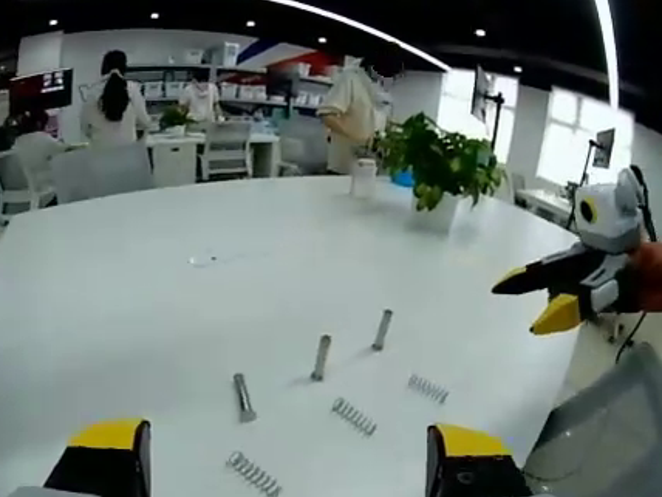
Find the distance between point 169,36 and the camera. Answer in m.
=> Around 4.176 m
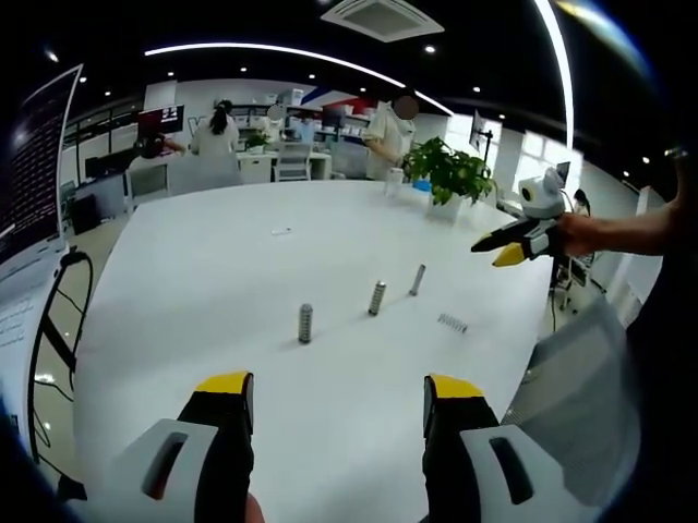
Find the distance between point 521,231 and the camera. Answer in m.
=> Around 0.293 m
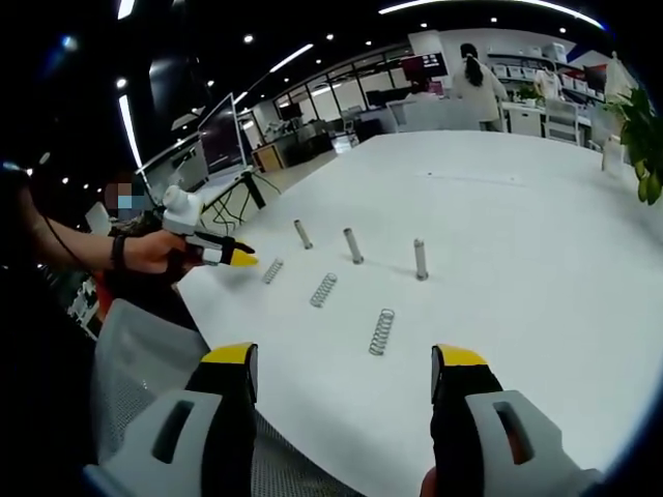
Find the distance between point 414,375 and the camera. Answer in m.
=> Around 0.179 m
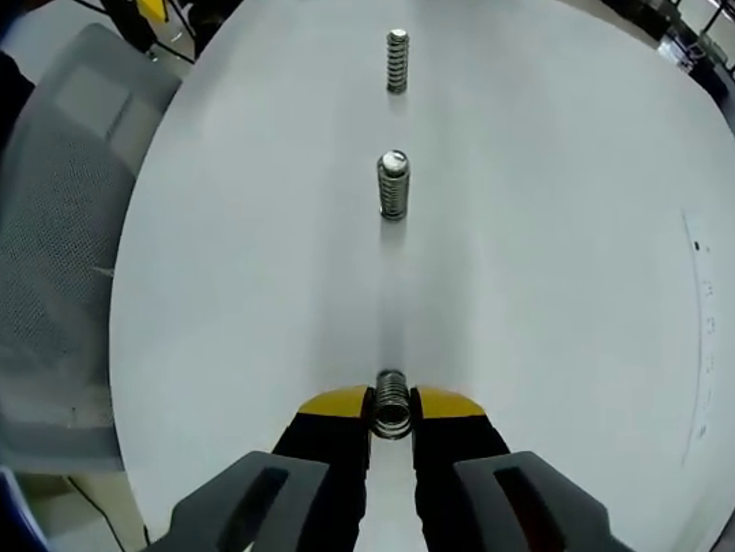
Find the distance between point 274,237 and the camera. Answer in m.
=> Around 0.181 m
